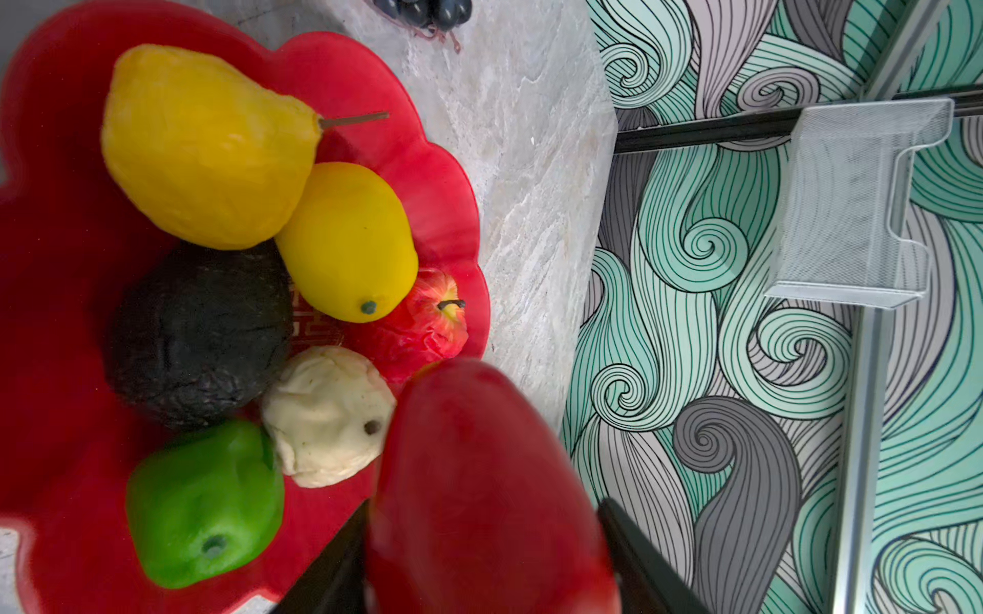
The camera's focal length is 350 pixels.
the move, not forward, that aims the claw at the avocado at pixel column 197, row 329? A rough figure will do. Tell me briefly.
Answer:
About 10 cm left and 3 cm up.
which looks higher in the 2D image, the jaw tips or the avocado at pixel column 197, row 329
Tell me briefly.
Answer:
The avocado at pixel column 197, row 329 is higher in the 2D image.
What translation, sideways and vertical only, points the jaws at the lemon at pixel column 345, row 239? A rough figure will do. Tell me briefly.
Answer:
Go 6 cm left and 5 cm up.
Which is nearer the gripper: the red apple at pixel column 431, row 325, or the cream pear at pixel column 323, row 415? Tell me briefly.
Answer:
Closer one's the cream pear.
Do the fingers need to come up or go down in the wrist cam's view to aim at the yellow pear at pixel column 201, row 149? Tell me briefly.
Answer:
Should be up.
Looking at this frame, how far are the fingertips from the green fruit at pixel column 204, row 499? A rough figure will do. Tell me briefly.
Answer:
Distance is 10 cm.
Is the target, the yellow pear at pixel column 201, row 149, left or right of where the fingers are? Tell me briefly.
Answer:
From what I can see, left.
